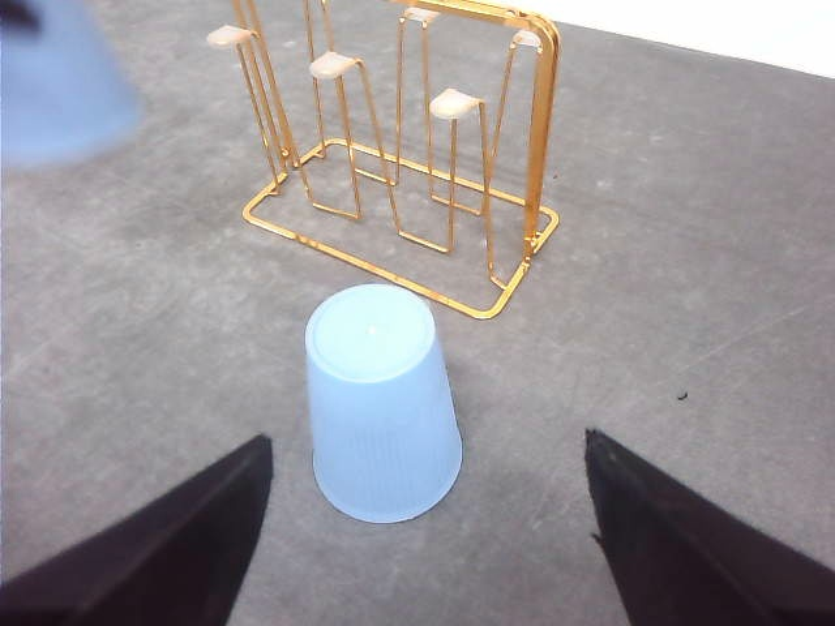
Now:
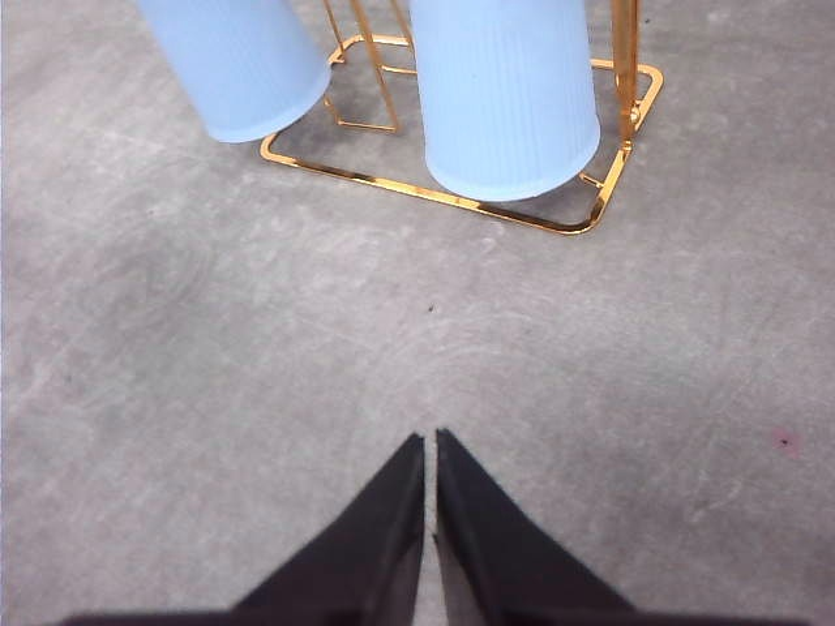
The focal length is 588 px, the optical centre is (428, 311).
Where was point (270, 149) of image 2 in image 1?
[251, 213]
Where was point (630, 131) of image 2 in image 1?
[530, 252]
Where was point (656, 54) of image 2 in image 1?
[557, 202]
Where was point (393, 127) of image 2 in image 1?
[356, 215]
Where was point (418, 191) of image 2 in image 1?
[369, 266]
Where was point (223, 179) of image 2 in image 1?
[207, 229]
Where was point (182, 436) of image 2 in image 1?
[146, 428]
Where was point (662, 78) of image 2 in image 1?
[558, 220]
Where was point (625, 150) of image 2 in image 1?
[525, 266]
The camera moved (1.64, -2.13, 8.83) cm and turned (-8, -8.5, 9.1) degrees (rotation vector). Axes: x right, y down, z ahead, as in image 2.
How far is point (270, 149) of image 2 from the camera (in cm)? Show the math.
Match in image 1: (251, 213)
Lens distortion: small
Without the rotation = (251, 213) rotated by (8, 8.5, -9.1) degrees = (319, 154)
Disparity in x = 319 - 270 = 49 px
Pixels from centre = 319 - 428 = -109 px
Depth = (focal length × move right - pixels from centre × move ahead) / disparity = (588 × 1.64 - (-109) × 8.83) / 49 = (964.32 - (-962.47)) / 49 = 1926.79 / 49 = 39.3 cm
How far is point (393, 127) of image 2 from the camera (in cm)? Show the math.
Match in image 1: (356, 215)
Lens distortion: small
Without the rotation = (356, 215) rotated by (8, 8.5, -9.1) degrees = (421, 136)
Disparity in x = 421 - 393 = 28 px
Pixels from centre = 421 - 428 = -7 px
Depth = (focal length × move right - pixels from centre × move ahead) / disparity = (588 × 1.64 - (-7) × 8.83) / 28 = (964.32 - (-61.81)) / 28 = 1026.13 / 28 = 36.6 cm
